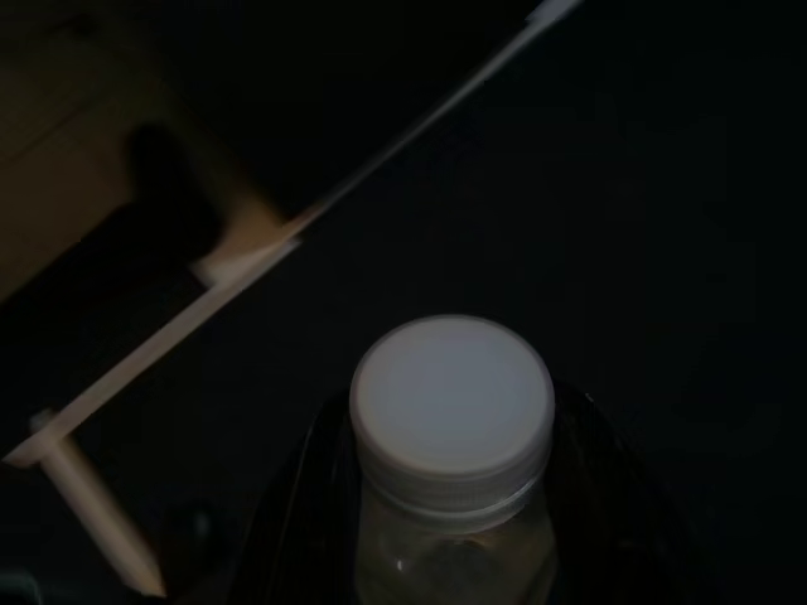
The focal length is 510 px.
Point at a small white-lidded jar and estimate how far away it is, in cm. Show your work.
Position in the image: (452, 397)
Opposite edges: (359, 460), (546, 460)
Apparent size = 546 - 359 = 187 px
Actual size ≈ 2.9 cm
Depth = focal length * actual size / apparent size = 510 * 2.9 / 187 = 7.9 cm
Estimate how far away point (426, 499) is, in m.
0.077
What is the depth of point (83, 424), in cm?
63.4
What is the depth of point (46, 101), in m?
0.821
